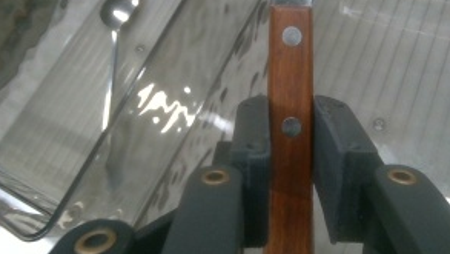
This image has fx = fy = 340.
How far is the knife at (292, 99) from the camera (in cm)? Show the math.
True size: about 1.1 cm
Endpoints: (270, 99), (313, 100)
Apparent size = sqrt((313 - 270)^2 + (100 - 99)^2) = 43 px
Depth = focal length * true size / apparent size = 340 * 1.1 / 43 = 8.7 cm
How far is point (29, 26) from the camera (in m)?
0.26
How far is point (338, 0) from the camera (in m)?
0.26
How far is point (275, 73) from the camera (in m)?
0.09
